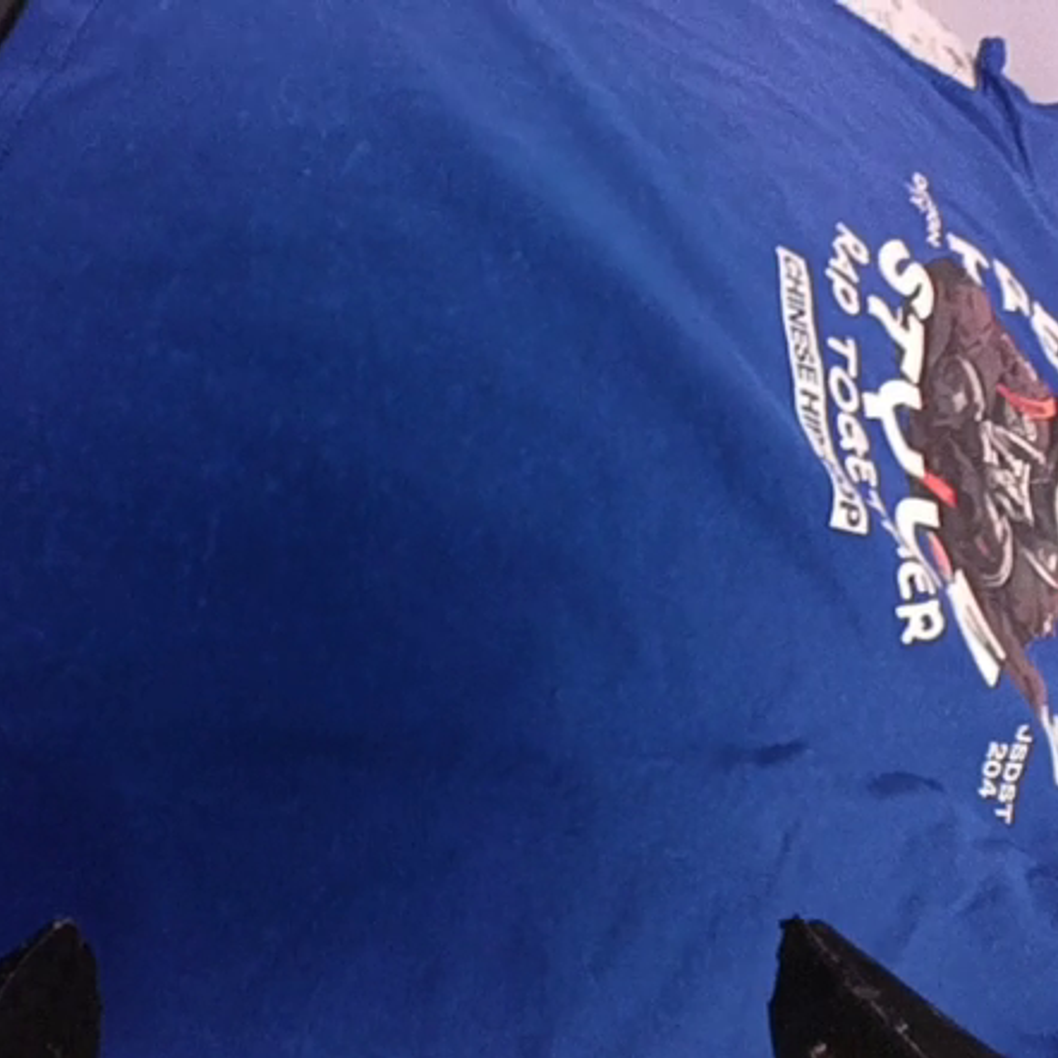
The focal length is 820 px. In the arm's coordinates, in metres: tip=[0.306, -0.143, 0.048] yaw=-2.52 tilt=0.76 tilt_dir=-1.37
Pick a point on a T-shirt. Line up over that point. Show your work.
T-shirt: at (465, 508)
Where the gripper would land: (346, 916)
Error right in the image ≈ 0.023 m
Error up in the image ≈ 0.076 m
Image right, in the arm's axes = (cos(yaw), sin(yaw)) = (cos(-2.52), sin(-2.52)) = (-0.813, -0.582)
Image up, in the arm's axes = (-sin(yaw), cos(yaw)) = (0.582, -0.813)
Move = error right * image right + error up * image up = 0.023 * (-0.813, -0.582) + 0.076 * (0.582, -0.813) = (0.026, -0.075) m
New position = tip + move = (0.306, -0.143) + (0.026, -0.075) = (0.332, -0.218) m
Length of the move = sqrt(0.026^2 + (-0.075)^2) = 0.079 m
Lined up before moving (within 0.02 m)? 0.079 >= 0.02, so no
